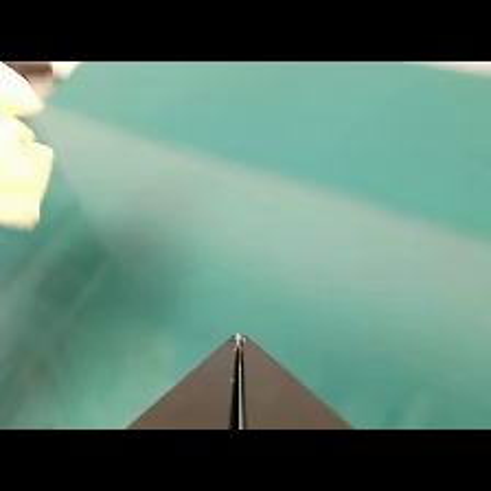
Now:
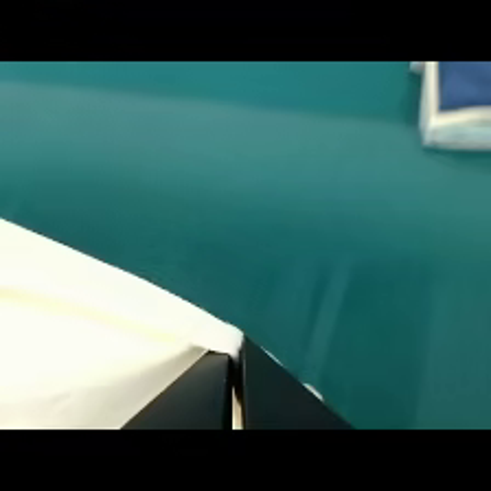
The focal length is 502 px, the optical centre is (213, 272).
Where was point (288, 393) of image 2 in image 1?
on the gripper
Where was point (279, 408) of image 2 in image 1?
on the gripper
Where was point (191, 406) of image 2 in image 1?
on the gripper
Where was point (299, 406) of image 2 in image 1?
on the gripper
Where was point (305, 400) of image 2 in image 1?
on the gripper
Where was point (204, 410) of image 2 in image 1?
on the gripper
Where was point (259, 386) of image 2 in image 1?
on the gripper
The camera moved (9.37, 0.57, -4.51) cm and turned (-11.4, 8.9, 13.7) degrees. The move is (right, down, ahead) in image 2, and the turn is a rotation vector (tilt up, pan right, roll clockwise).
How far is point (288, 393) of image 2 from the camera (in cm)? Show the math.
In image 1: it moves with the camera, so can't triangulate
Depth ≈ 12.2 cm
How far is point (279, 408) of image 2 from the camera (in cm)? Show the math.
In image 1: it moves with the camera, so can't triangulate
Depth ≈ 11.4 cm
